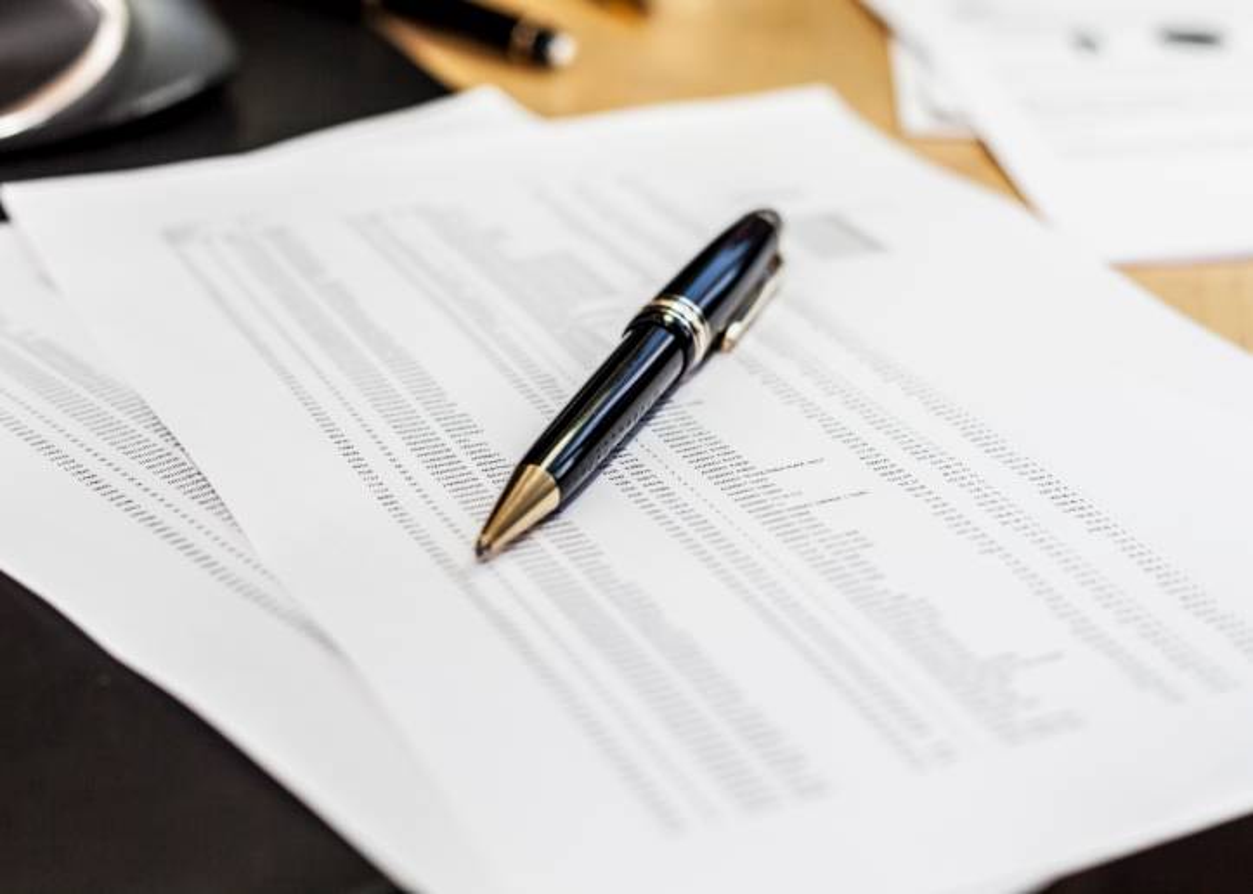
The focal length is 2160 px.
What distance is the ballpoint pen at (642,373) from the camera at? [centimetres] About 52.9 cm
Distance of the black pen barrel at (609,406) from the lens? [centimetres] About 51.7 cm
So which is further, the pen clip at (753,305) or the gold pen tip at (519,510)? The pen clip
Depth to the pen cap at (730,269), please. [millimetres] About 575 mm
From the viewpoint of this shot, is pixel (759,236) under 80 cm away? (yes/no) Yes
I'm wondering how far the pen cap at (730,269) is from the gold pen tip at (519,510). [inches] About 4.7 in
